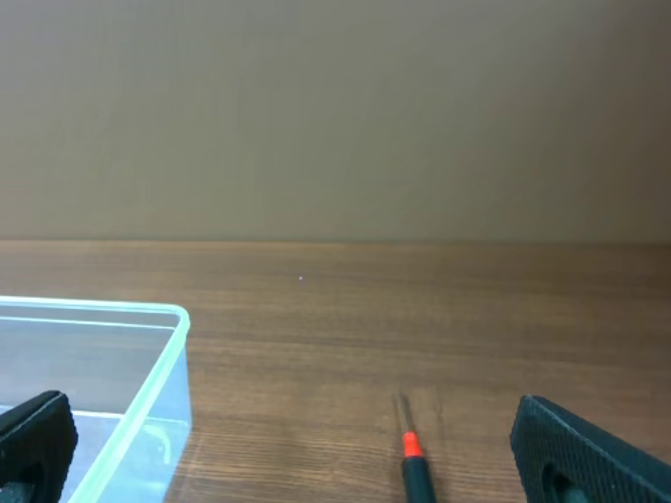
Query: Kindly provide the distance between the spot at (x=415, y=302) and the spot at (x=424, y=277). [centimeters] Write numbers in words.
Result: Six centimetres
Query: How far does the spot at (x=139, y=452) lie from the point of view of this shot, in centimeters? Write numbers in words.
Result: Twenty-five centimetres
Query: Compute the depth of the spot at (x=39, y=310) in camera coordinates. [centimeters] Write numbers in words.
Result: Thirty-two centimetres
